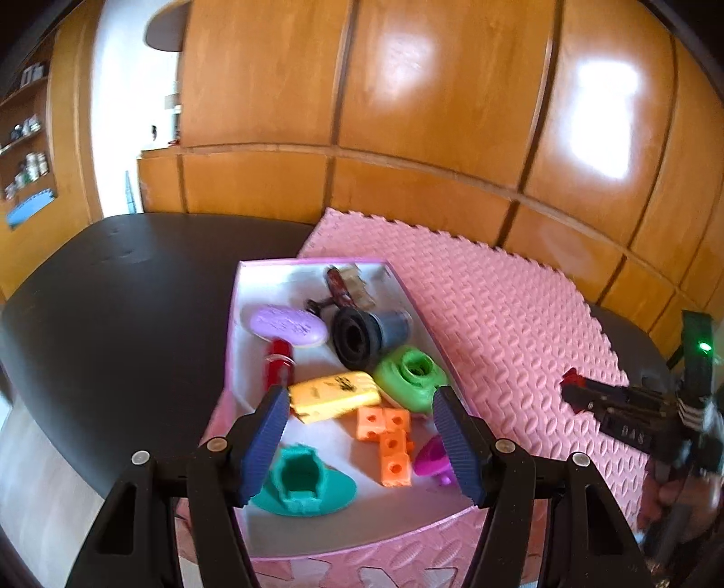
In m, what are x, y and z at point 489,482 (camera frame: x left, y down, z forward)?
(-0.037, 0.047, 0.063)

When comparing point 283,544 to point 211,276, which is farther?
point 211,276

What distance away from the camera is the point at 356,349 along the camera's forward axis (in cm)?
23.9

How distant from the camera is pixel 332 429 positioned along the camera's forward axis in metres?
0.206

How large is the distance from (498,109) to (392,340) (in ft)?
1.553

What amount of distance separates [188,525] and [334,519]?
0.351 feet

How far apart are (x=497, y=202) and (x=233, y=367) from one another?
54.5cm

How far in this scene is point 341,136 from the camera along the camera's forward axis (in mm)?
447

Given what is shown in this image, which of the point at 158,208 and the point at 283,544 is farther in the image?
the point at 158,208

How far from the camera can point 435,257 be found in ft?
1.487

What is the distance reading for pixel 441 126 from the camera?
0.406 metres

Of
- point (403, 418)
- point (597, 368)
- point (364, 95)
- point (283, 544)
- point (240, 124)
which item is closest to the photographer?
point (283, 544)

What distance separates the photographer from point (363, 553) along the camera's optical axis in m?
0.137

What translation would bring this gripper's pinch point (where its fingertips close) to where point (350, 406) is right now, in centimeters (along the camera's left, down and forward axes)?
(0.7, 3.4, 7.4)

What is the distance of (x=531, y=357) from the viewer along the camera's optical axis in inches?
12.32

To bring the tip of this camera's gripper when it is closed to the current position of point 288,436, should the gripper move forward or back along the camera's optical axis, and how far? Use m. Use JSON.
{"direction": "forward", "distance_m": 0.064}

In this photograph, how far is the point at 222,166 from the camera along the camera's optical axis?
0.500 metres

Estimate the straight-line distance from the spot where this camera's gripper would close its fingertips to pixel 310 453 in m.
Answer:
0.050

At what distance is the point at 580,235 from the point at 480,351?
1.539 feet

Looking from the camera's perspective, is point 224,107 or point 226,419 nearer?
point 226,419

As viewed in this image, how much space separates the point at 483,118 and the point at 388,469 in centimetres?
55.0

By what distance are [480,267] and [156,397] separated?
51.3cm

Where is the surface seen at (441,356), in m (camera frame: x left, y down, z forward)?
(-0.076, 0.038, 0.252)

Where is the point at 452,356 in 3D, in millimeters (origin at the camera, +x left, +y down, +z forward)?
(-102, 45, 293)

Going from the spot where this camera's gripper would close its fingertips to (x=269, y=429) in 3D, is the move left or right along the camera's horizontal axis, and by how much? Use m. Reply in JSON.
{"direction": "left", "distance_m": 0.032}

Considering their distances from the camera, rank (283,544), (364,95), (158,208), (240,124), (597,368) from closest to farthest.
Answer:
(283,544), (597,368), (364,95), (240,124), (158,208)

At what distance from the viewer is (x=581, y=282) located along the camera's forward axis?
0.552 metres
